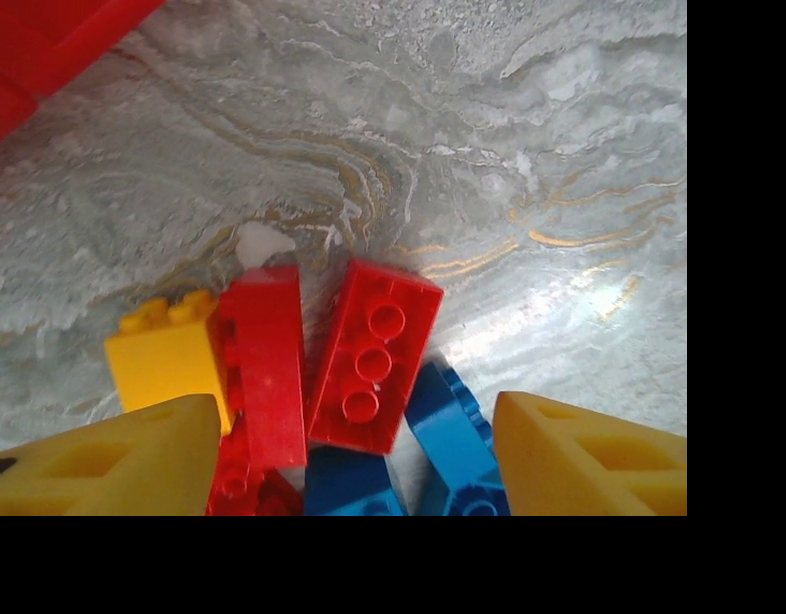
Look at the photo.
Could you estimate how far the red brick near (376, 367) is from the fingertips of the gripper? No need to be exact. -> Something like 0.06 metres.
